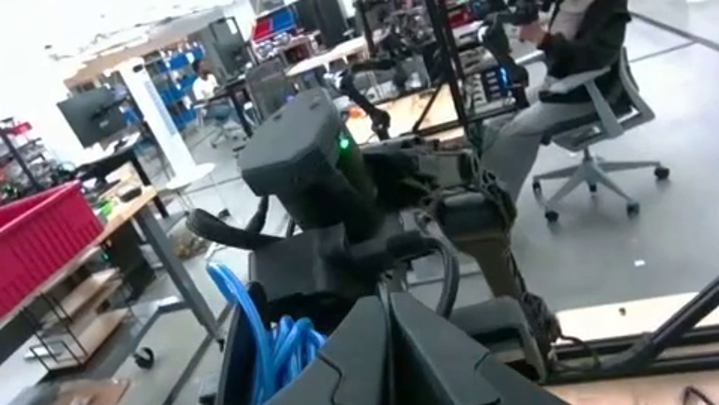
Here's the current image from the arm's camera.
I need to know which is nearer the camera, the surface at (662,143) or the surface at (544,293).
The surface at (544,293)

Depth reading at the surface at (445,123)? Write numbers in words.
Two hundred twenty-one centimetres

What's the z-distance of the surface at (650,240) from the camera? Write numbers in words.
Two hundred twenty-two centimetres

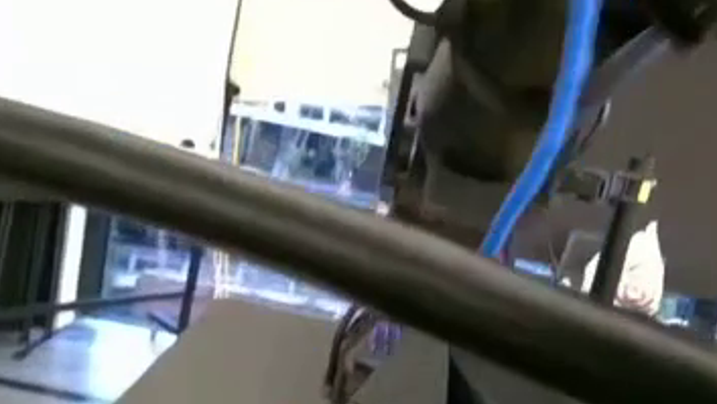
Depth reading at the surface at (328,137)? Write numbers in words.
Three hundred eighteen centimetres

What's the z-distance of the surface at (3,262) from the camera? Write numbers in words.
Two hundred fifty-eight centimetres

